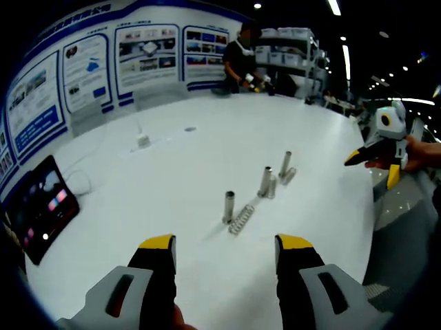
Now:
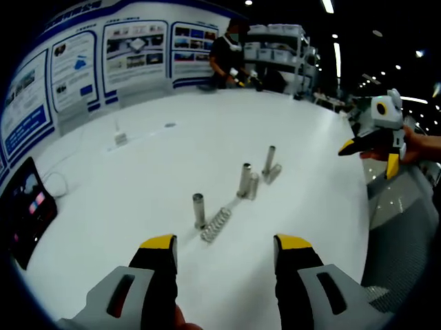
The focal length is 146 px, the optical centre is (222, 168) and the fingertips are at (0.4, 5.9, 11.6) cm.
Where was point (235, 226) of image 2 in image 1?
[257, 221]
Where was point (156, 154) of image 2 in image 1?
[180, 156]
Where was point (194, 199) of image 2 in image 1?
[226, 196]
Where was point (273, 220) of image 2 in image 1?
[289, 218]
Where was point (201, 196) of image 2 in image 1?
[233, 193]
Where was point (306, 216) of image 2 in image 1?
[318, 215]
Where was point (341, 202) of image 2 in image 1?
[349, 203]
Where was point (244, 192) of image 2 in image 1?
[264, 192]
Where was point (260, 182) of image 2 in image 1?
[277, 183]
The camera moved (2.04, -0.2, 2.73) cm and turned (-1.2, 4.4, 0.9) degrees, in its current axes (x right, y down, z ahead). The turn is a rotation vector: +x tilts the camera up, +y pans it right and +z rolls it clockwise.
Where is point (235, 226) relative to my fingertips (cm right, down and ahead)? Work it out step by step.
In image 1: (257, 221)
Lens distortion: too large to triangulate
Depth by eye ≈ 18.0 cm
Right of the camera ≈ 1.6 cm
Down from the camera ≈ 7.6 cm
Offset = (right, down, depth) − fingertips = (1.6, 7.6, 18.0) − (0.4, 5.9, 11.6) = (1.2, 1.7, 6.4) cm
Is that point where the fingertips would close? no
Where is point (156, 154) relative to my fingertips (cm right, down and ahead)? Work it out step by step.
In image 1: (180, 156)
Lens distortion: too large to triangulate
Depth by eye ≈ 30.5 cm
Right of the camera ≈ -14.9 cm
Down from the camera ≈ -3.2 cm
Offset = (right, down, depth) − fingertips = (-14.9, -3.2, 30.5) − (0.4, 5.9, 11.6) = (-15.3, -9.1, 18.9) cm
Is that point where the fingertips would close? no
